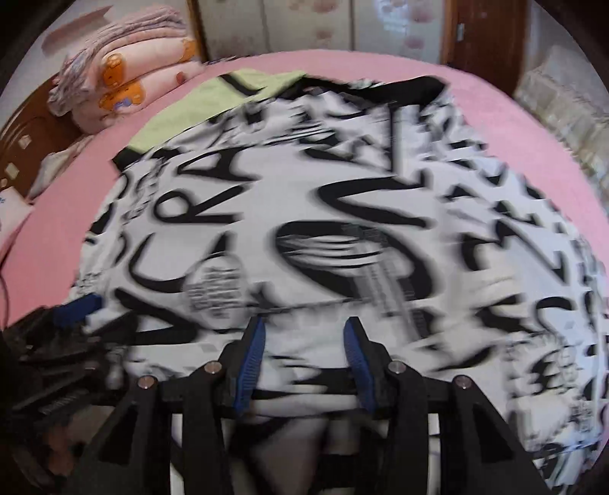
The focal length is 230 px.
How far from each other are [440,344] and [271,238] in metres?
0.13

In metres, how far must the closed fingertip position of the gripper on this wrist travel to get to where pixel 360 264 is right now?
0.05

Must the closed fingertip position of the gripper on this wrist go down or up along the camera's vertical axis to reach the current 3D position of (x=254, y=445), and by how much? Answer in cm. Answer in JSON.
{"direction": "down", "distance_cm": 5.2}

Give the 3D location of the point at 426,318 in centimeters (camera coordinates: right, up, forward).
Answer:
(7.2, -3.3, 12.1)

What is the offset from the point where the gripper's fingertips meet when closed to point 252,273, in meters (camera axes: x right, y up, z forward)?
(-0.033, 0.030, 0.014)

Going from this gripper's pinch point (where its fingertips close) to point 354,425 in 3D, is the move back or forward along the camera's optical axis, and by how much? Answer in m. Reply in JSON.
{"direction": "back", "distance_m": 0.038}

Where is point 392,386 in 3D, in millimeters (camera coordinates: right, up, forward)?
(32, -45, 71)

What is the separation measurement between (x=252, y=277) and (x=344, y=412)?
0.09 metres

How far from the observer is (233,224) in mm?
168

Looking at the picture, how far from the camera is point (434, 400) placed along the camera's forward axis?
6.4cm

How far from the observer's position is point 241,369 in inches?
3.16

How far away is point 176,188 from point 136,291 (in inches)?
4.34

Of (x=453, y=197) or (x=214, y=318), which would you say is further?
(x=453, y=197)

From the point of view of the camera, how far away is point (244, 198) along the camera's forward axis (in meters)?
0.18

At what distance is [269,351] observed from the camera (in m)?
0.12

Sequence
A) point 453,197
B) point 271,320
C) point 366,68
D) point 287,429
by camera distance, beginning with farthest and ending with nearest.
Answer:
1. point 366,68
2. point 453,197
3. point 271,320
4. point 287,429

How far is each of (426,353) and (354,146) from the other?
20.4 cm

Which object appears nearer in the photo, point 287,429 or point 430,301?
point 287,429

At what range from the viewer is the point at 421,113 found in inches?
8.91

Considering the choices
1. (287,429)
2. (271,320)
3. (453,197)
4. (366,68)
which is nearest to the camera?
(287,429)

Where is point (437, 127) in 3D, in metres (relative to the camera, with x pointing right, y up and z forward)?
(0.166, 0.168, 0.222)

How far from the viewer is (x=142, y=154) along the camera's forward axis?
249mm

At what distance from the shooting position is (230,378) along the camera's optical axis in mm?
75

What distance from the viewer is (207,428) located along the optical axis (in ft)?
0.16

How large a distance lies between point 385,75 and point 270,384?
0.69 meters

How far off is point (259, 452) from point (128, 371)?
102mm
